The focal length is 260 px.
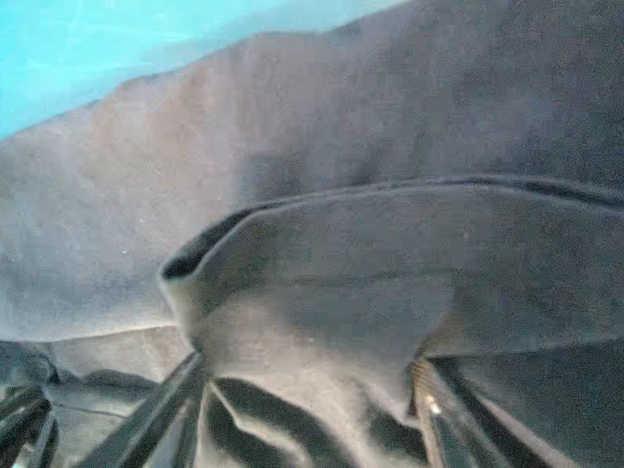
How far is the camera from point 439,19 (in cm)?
7.6

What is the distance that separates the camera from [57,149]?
0.416ft

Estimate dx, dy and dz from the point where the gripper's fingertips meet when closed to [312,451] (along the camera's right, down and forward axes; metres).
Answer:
(0.005, 0.042, 0.022)

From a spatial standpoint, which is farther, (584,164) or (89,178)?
(89,178)

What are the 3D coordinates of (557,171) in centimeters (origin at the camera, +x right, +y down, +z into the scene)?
(7.1, -1.7, 7.8)

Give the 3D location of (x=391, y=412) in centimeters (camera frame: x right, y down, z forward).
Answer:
(3.0, 6.4, 10.5)

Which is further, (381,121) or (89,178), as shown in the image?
(89,178)

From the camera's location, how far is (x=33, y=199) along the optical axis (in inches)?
5.44

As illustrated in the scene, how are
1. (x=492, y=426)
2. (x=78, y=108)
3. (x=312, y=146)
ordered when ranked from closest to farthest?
1. (x=492, y=426)
2. (x=312, y=146)
3. (x=78, y=108)

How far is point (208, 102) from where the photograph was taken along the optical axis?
0.10m

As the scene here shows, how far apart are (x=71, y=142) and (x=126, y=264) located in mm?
62

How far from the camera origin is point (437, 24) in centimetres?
7.6

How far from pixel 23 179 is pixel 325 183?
17.0 cm

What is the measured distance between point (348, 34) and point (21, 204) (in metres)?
0.19

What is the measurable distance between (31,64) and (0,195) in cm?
7.5

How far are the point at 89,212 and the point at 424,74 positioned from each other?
6.26 inches

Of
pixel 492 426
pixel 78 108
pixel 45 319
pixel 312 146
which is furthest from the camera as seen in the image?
pixel 45 319

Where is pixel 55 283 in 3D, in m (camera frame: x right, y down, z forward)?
(-0.141, 0.025, 0.139)

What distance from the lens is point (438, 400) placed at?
0.09 metres

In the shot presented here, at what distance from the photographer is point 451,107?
0.269ft

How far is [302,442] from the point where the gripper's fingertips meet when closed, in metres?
0.04

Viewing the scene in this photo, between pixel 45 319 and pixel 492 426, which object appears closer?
pixel 492 426

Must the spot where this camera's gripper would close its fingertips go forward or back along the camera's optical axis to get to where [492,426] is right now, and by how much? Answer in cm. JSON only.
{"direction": "back", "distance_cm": 2.6}

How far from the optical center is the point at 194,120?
0.335 ft

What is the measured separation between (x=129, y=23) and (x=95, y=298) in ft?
0.39

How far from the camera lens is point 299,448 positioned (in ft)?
0.39

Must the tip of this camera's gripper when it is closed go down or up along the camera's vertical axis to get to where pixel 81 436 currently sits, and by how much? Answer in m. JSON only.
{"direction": "down", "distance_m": 0.068}
